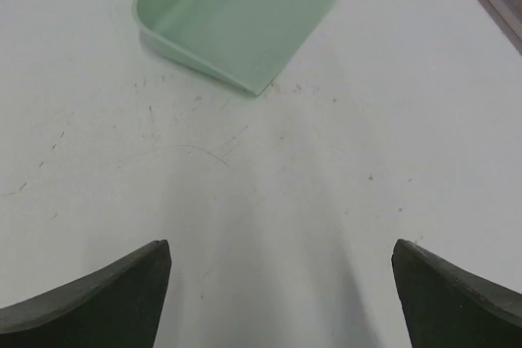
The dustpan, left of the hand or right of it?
Looks like left.
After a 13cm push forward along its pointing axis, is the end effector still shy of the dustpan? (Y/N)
Y
